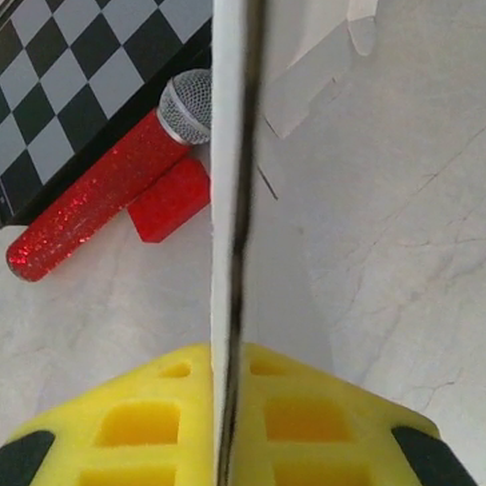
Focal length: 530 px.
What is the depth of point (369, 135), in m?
0.325
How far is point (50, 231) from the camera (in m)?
0.406
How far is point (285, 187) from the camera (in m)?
0.350
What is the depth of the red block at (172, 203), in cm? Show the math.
Real size ≈ 3.6 cm
Opposite edges: (155, 182), (187, 220)
Size in pixels = √((187 − 155)² + (220 − 182)²) = 50 px
Depth = focal length × real size ÷ size in pixels = 530 × 3.6 ÷ 50 = 38.2 cm
